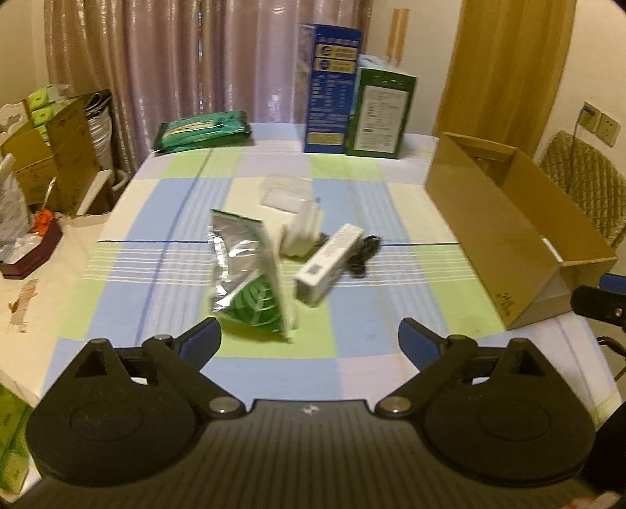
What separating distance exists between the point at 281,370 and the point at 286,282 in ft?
0.384

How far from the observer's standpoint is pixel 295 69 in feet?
4.177

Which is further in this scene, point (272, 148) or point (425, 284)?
point (272, 148)

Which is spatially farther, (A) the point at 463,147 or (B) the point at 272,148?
(B) the point at 272,148

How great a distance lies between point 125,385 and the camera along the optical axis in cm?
5.7

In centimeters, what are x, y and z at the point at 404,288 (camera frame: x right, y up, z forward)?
(12.2, -5.0, 36.4)

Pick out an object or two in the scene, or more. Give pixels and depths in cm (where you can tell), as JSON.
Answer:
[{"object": "black cable", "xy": [362, 255]}, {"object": "white carton", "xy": [329, 264], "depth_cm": 33.2}, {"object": "table", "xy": [352, 376], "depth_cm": 27.2}, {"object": "foil bag", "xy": [250, 282], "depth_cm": 29.4}]

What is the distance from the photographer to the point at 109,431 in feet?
0.136

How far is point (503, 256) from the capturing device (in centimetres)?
33.0

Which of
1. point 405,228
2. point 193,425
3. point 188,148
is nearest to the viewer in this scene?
point 193,425

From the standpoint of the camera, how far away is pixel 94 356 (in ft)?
0.235

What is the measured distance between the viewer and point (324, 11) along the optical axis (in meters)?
1.059

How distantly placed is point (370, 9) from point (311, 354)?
1517mm

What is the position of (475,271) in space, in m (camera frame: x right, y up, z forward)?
(0.253, -0.032, 0.397)

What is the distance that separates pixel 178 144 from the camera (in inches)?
22.01

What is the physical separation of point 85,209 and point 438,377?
4.184 feet

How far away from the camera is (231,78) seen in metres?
1.241

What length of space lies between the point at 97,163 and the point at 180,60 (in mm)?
651
